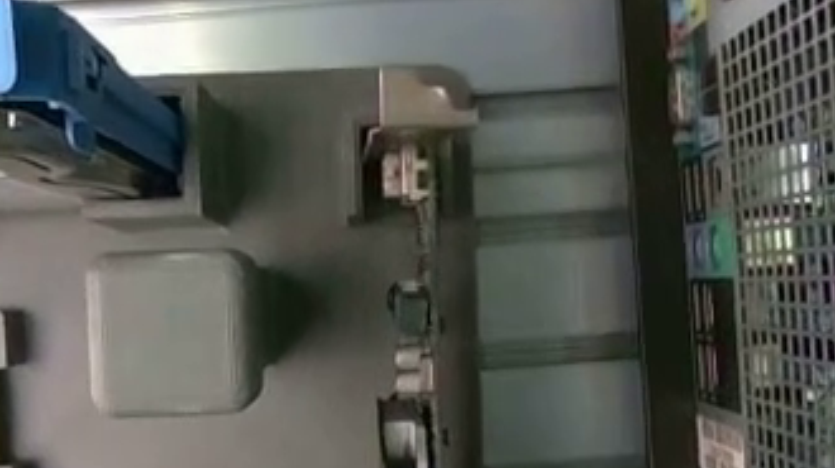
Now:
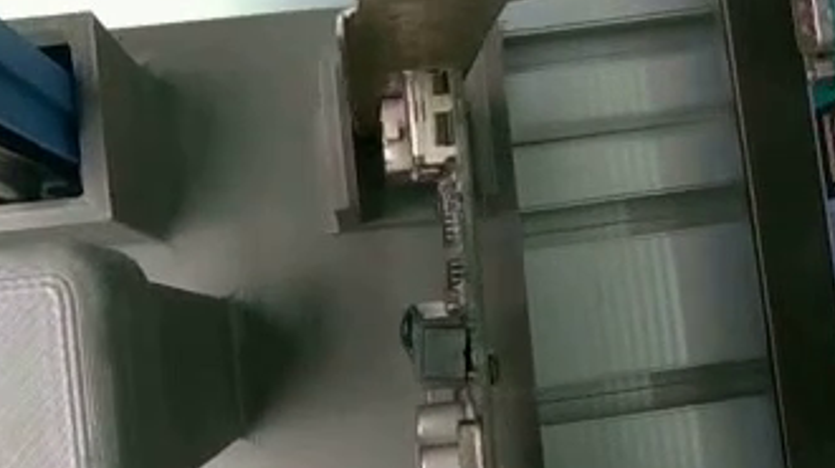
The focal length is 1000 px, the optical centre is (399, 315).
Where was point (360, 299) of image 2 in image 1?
[360, 273]
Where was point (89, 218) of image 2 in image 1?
[187, 213]
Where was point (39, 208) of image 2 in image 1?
[156, 204]
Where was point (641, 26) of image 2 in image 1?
[569, 93]
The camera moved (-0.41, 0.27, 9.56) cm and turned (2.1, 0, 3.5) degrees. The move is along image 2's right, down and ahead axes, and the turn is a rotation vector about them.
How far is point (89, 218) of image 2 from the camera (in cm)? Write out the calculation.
In image 1: (187, 213)
Lens distortion: small
With the camera's turn undone = (187, 213) rotated by (-2.1, 0, -3.5) degrees = (183, 263)
Parallax in x = 183 - 89 = 94 px
Pixels from centre = 183 - 399 = -216 px
Depth = (focal length * move right - pixels from centre * move ahead) / parallax = (1000 * (-0.41) - (-216) * 9.56) / 94 = (-410 - (-2064.96)) / 94 = 1654.96 / 94 = 17.6 cm
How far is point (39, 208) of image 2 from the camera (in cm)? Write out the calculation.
In image 1: (156, 204)
Lens distortion: small
With the camera's turn undone = (156, 204) rotated by (-2.1, 0, -3.5) degrees = (152, 256)
Parallax in x = 152 - 39 = 113 px
Pixels from centre = 152 - 399 = -247 px
Depth = (focal length * move right - pixels from centre * move ahead) / parallax = (1000 * (-0.41) - (-247) * 9.56) / 113 = (-410 - (-2361.32)) / 113 = 1951.32 / 113 = 17.3 cm
